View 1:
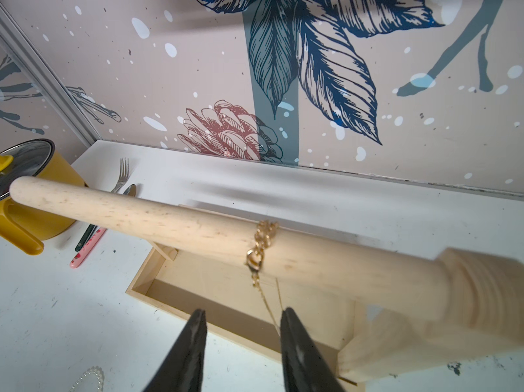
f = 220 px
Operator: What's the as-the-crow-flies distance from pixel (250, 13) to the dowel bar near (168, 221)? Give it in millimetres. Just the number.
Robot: 345
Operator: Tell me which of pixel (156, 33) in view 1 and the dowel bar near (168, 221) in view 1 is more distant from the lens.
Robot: pixel (156, 33) in view 1
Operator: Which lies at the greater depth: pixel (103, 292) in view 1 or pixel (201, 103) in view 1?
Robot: pixel (201, 103) in view 1
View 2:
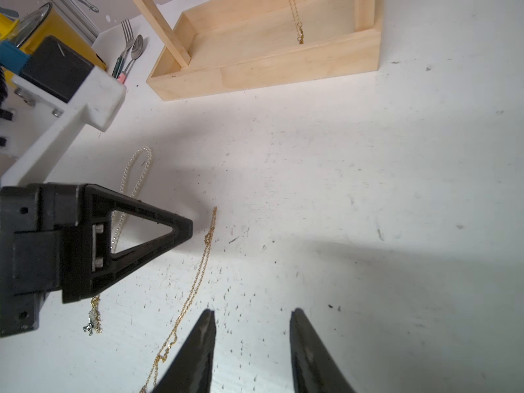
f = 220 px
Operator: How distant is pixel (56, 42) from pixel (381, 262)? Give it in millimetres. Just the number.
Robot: 246
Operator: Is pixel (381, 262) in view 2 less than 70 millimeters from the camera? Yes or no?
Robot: no
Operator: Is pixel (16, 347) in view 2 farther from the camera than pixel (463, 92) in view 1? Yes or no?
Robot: no
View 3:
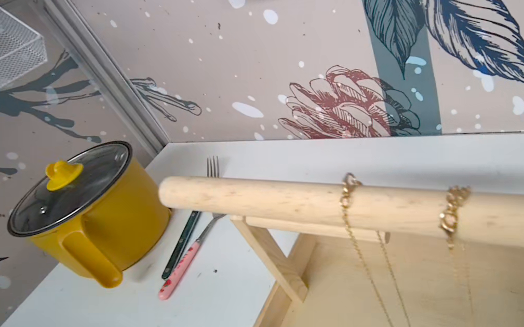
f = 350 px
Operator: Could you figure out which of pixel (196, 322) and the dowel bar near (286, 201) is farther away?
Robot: pixel (196, 322)
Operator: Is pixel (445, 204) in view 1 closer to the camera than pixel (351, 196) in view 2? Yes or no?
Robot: no
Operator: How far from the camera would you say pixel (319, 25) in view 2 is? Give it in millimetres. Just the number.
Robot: 281
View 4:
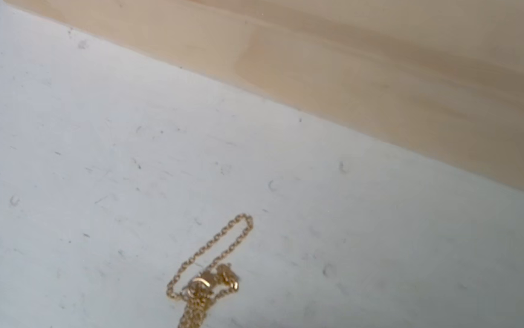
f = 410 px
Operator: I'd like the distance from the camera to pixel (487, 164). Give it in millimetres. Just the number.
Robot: 141
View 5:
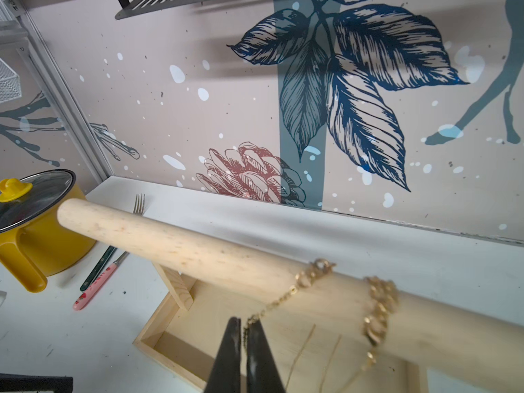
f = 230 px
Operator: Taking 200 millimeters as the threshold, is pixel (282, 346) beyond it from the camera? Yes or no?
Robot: yes
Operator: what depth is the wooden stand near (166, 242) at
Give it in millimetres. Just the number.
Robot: 167
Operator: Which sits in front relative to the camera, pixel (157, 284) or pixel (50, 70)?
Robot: pixel (157, 284)
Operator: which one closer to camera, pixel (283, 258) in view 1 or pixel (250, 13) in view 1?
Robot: pixel (283, 258) in view 1
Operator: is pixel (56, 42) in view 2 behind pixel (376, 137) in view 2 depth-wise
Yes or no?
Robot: no
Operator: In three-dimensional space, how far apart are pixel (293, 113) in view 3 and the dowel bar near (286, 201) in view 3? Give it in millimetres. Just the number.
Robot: 504
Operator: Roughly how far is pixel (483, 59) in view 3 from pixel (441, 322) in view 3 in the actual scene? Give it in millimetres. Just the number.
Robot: 330
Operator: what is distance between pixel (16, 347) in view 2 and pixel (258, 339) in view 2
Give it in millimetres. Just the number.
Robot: 317
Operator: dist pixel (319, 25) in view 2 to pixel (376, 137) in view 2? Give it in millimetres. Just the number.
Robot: 176
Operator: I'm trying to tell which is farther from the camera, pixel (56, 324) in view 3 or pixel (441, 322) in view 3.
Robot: pixel (56, 324) in view 3
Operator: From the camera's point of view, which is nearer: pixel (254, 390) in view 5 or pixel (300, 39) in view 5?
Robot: pixel (254, 390) in view 5
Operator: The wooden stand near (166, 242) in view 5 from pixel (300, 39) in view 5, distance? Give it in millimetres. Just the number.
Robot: 331
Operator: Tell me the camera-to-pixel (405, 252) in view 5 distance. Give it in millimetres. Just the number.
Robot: 383
